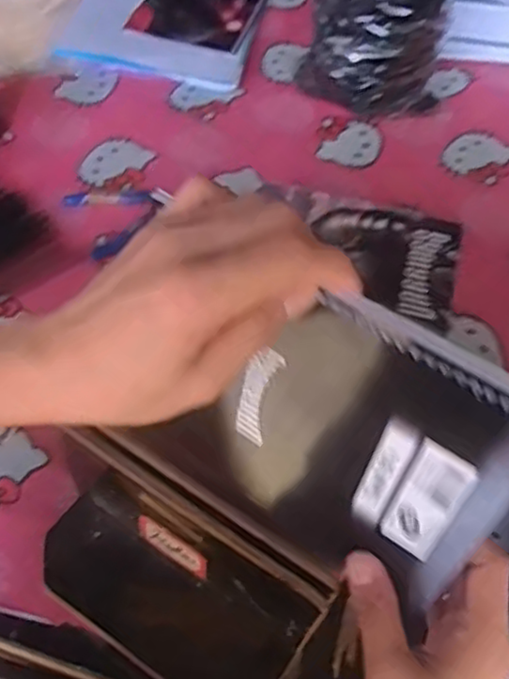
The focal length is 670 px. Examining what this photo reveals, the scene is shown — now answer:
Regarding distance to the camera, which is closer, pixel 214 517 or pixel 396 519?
pixel 396 519

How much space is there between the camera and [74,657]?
17.72 inches

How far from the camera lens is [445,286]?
2.116ft

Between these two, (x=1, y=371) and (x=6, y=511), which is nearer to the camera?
(x=1, y=371)

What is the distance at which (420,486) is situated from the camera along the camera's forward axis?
0.973 feet

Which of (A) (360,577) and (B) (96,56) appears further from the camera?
(B) (96,56)

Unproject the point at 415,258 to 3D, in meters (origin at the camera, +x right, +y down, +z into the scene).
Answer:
(0.149, -0.073, 0.656)

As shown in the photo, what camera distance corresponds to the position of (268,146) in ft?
2.63

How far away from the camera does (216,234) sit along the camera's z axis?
0.871ft

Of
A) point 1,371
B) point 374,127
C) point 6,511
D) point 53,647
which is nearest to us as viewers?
point 1,371

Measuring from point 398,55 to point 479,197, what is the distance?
17.3cm

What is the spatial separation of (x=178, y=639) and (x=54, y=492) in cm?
15.0

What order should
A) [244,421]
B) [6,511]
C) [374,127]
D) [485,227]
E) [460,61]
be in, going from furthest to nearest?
1. [460,61]
2. [374,127]
3. [485,227]
4. [6,511]
5. [244,421]

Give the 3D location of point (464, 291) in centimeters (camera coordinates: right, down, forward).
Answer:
(20.5, -4.4, 69.2)

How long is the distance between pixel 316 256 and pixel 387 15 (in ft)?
1.85

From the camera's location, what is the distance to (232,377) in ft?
0.93

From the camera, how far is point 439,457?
0.941 ft

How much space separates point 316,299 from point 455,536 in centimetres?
12.2

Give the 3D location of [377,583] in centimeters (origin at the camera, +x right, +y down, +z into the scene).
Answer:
(6.1, 12.2, 32.8)

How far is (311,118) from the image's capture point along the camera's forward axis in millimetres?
823

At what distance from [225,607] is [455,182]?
0.54 m

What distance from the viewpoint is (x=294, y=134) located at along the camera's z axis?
2.668ft

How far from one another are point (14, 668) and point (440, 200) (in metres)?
0.62
